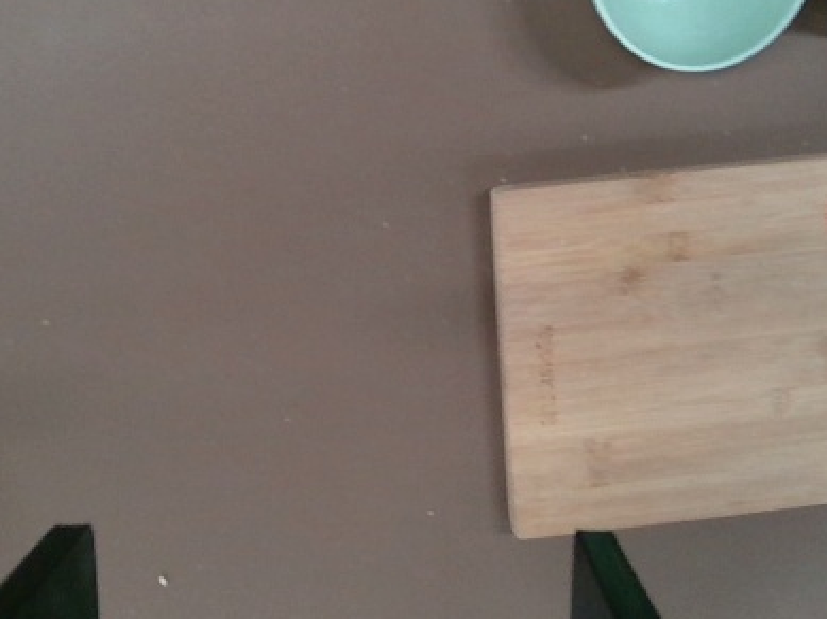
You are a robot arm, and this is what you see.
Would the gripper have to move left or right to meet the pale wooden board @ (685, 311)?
Right, judging by the image.
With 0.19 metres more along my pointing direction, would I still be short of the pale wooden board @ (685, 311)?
Yes
